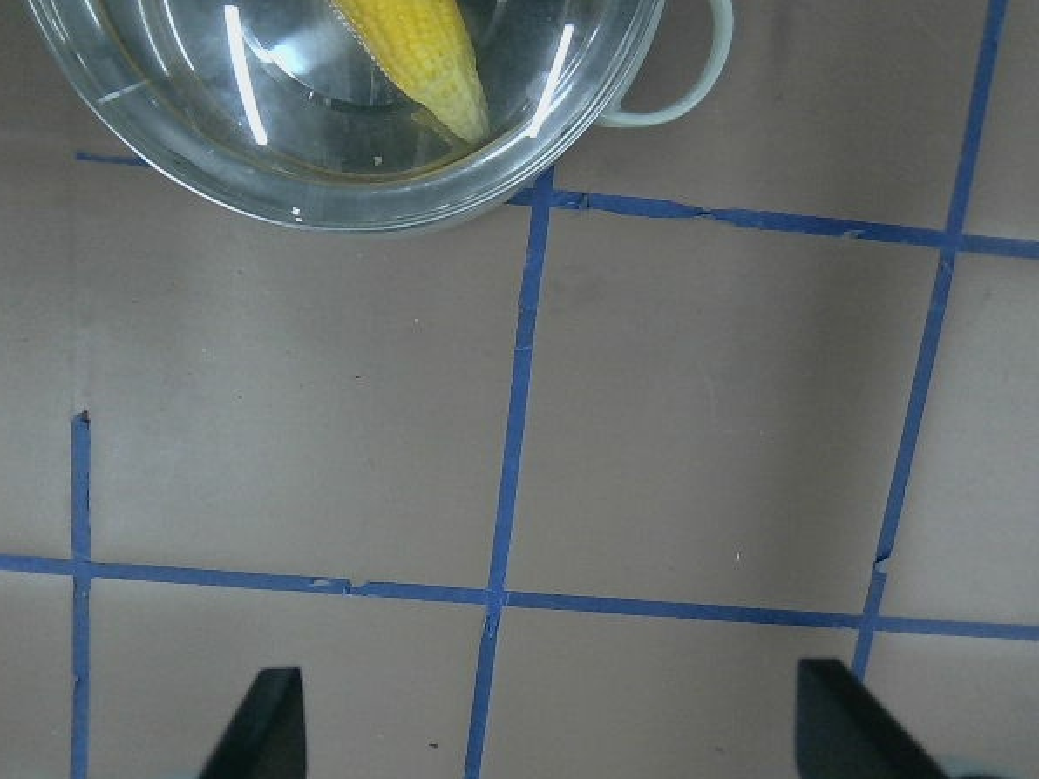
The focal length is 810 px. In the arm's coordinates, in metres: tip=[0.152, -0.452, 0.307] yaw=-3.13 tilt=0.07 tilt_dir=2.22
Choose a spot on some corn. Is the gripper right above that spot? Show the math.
Corn: pixel (401, 13)
Where the gripper would land: (484, 410)
Error right in the picture ≈ -0.035 m
Error up in the picture ≈ 0.187 m
Picture right, in the arm's axes = (cos(yaw), sin(yaw)) = (cos(-3.13), sin(-3.13)) = (-1.000, -0.012)
Picture up, in the arm's axes = (-sin(yaw), cos(yaw)) = (0.012, -1.000)
Move = error right × picture right + error up × picture up = -0.035 × (-1.000, -0.012) + 0.187 × (0.012, -1.000) = (0.037, -0.187) m
Target = tip + move = (0.152, -0.452) + (0.037, -0.187) = (0.189, -0.639) m
Length of the move = √(0.037² + (-0.187)²) = 0.191 m
Lined up (within 0.02 m)? 0.191 ≥ 0.02, so no
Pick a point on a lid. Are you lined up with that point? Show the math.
Lid: pixel (332, 100)
Where the gripper would land: (484, 410)
Error right in the picture ≈ -0.075 m
Error up in the picture ≈ 0.166 m
Picture right, in the arm's axes = (cos(yaw), sin(yaw)) = (cos(-3.13), sin(-3.13)) = (-1.000, -0.012)
Picture up, in the arm's axes = (-sin(yaw), cos(yaw)) = (0.012, -1.000)
Move = error right × picture right + error up × picture up = -0.075 × (-1.000, -0.012) + 0.166 × (0.012, -1.000) = (0.077, -0.165) m
Target = tip + move = (0.152, -0.452) + (0.077, -0.165) = (0.229, -0.617) m
Length of the move = √(0.077² + (-0.165)²) = 0.182 m
Lined up (within 0.02 m)? 0.182 ≥ 0.02, so no
